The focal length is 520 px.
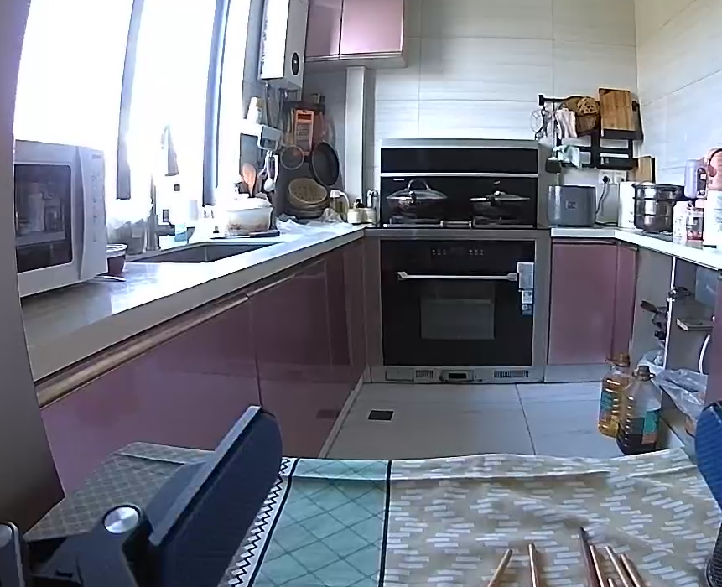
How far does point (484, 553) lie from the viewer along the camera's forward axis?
0.309m

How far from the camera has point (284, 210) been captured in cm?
280.5

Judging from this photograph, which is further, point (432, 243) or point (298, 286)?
point (432, 243)

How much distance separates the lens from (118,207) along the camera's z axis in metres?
1.440

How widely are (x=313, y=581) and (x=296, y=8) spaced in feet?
8.874

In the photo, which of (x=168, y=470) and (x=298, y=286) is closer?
(x=168, y=470)

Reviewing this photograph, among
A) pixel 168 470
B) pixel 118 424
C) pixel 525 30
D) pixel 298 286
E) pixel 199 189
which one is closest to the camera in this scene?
pixel 168 470

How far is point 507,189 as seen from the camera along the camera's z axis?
8.563 ft

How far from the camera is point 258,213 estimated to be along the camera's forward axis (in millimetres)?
2155

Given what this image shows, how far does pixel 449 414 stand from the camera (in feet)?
7.200

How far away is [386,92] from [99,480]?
281.2cm

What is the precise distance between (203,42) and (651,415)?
97.70 inches

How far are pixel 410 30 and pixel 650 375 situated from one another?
2.302 meters

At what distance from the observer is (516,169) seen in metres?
2.665

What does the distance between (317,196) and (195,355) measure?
2.022 metres

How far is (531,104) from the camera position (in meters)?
2.693

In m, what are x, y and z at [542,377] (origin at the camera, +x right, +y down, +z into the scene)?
(0.891, 0.429, 2.433)

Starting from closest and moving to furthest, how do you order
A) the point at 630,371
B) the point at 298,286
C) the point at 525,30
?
the point at 298,286
the point at 630,371
the point at 525,30

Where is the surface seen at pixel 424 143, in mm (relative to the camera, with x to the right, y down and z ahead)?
(335, -826, 2759)

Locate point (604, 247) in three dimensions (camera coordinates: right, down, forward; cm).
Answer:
(113.9, -21.3, 223.6)

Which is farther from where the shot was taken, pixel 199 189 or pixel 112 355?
pixel 199 189

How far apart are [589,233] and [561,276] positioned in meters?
0.248

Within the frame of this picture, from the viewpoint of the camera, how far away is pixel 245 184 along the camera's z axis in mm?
2302
